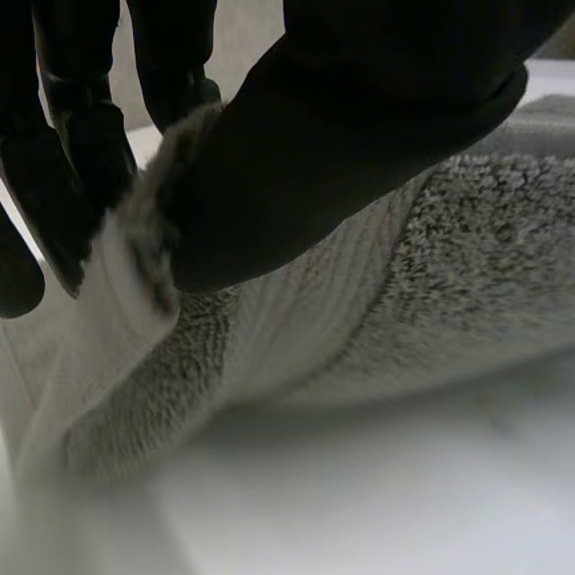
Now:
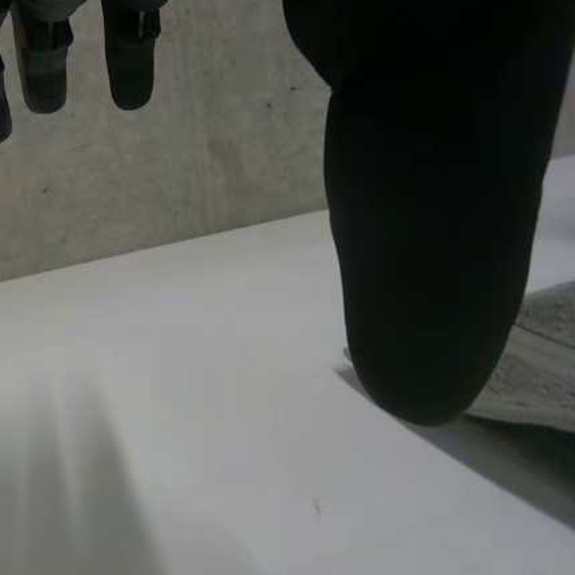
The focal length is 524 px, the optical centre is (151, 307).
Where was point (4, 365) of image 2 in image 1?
out of view
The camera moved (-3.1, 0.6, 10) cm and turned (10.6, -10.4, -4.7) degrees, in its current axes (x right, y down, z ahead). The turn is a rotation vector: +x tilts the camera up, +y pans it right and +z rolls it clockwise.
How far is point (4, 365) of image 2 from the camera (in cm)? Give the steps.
Same point in image 1: out of view, so can't triangulate
Estimated depth ≈ 39.9 cm
